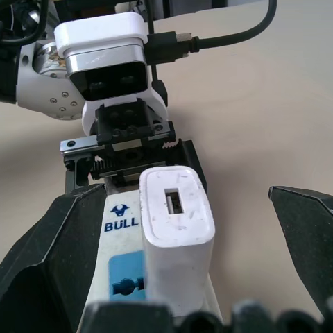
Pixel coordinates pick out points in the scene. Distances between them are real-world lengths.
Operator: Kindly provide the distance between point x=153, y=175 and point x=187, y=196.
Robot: 20 millimeters
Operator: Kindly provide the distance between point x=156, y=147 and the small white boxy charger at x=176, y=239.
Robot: 102 millimeters
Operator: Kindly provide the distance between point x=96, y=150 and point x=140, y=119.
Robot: 36 millimeters
